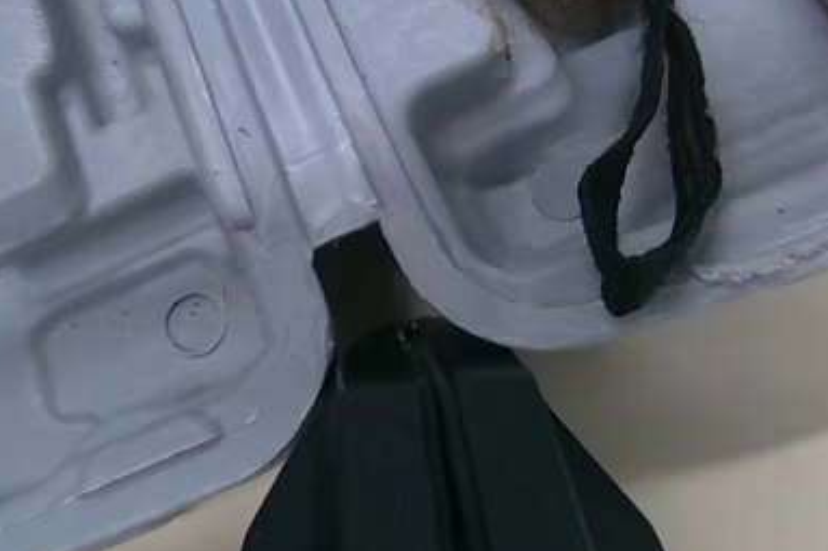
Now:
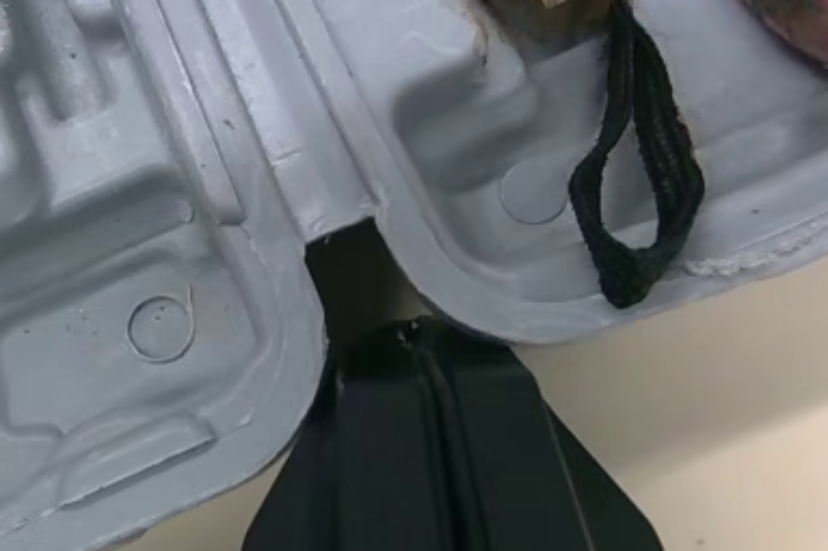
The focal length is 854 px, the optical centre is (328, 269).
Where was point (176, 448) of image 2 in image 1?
moved
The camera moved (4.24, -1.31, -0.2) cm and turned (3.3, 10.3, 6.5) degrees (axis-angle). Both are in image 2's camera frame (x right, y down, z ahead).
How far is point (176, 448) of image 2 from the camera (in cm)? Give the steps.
In image 1: it moved, so can't triangulate
Depth by eye: about 8.0 cm
